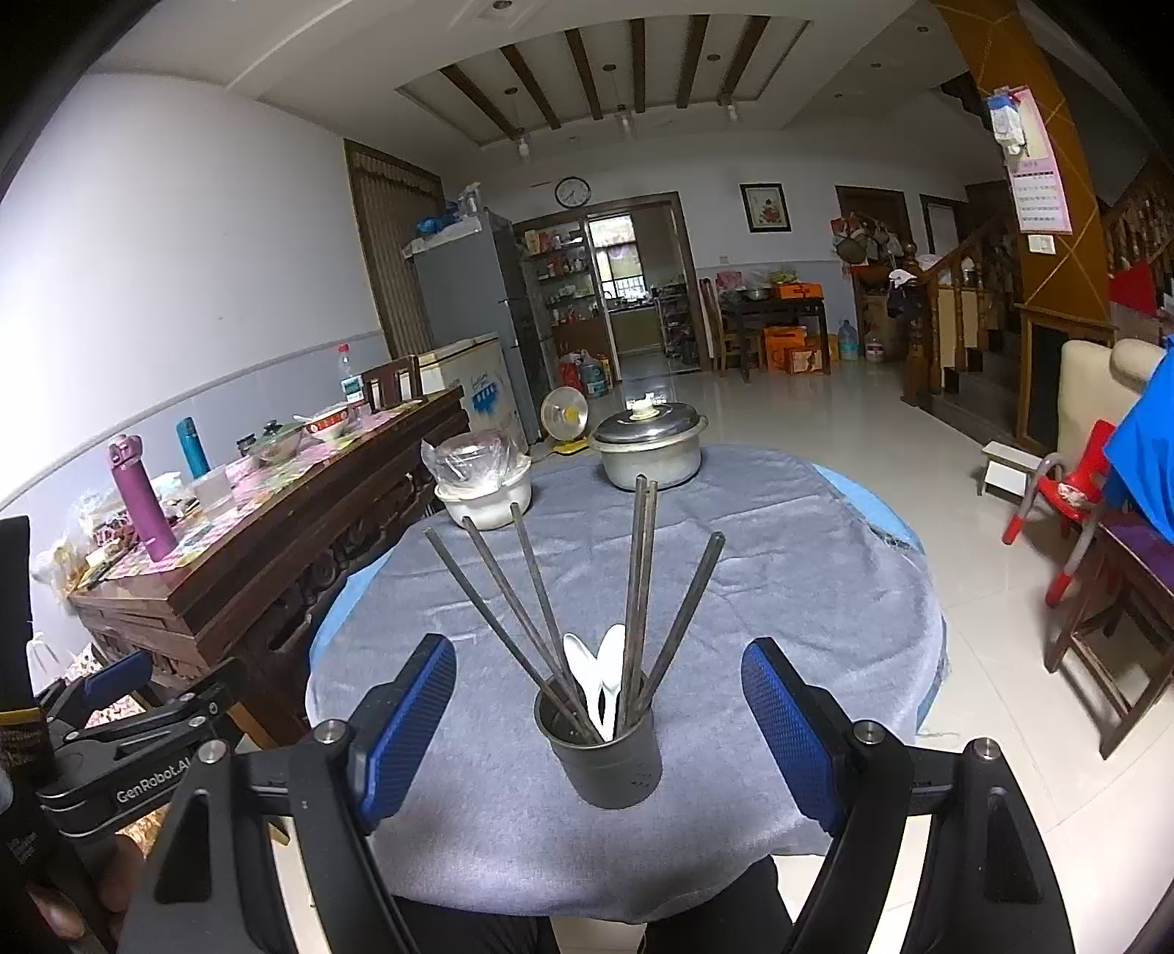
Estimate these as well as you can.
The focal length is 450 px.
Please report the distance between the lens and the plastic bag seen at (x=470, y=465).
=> ~72.0 cm
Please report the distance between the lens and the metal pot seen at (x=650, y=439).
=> ~72.7 cm
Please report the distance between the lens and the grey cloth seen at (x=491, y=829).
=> ~28.9 cm
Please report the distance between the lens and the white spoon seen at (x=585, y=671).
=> ~30.5 cm
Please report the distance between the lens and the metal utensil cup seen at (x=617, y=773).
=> ~26.7 cm
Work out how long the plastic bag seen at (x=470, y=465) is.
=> ~17.2 cm
